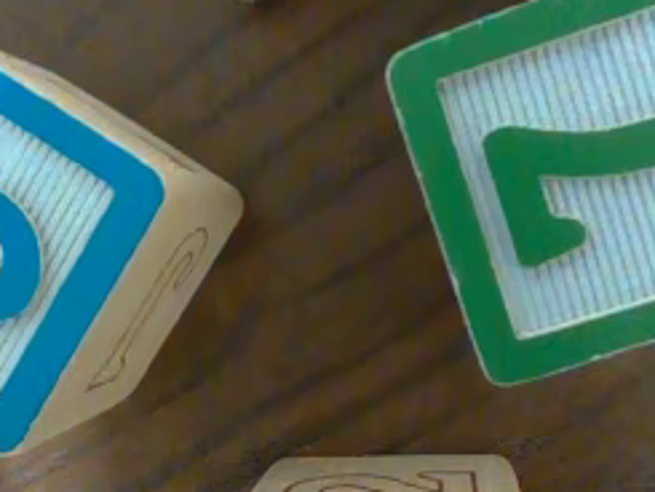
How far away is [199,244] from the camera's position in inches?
3.72

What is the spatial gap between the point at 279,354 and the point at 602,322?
4.6 centimetres

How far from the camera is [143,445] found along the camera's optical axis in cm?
10.8

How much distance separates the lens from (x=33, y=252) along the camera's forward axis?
0.256 ft

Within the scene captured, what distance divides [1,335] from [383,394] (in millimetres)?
46

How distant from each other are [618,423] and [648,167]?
0.042 m

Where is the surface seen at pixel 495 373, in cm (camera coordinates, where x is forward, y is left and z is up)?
(7.2, -1.4, -1.1)

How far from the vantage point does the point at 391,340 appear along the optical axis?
0.105 m

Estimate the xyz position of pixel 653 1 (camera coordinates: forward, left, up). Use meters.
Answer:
(0.071, -0.027, 0.020)

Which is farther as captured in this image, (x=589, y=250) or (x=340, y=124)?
(x=340, y=124)

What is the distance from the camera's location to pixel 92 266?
0.077m

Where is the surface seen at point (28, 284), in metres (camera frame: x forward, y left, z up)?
(0.078, 0.027, -0.004)

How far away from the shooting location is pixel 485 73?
73 mm

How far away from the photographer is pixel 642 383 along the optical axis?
0.101 m

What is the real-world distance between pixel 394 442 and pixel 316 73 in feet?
0.150

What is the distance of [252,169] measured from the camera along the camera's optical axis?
0.352 feet

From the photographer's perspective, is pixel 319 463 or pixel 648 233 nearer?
pixel 648 233

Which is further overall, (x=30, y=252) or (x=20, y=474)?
(x=20, y=474)

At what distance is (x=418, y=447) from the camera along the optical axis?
104mm

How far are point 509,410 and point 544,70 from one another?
0.046m
